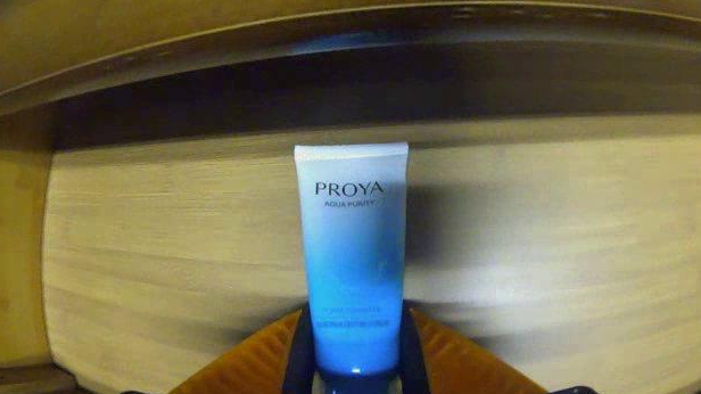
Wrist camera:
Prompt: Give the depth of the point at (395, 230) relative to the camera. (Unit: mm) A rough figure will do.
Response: 111

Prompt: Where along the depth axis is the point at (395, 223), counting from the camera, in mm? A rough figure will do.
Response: 110

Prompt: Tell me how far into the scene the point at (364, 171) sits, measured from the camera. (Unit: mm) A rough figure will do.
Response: 106

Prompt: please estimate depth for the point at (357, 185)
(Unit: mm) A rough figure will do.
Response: 107

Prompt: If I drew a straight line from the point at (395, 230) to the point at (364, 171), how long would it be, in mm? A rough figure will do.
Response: 23

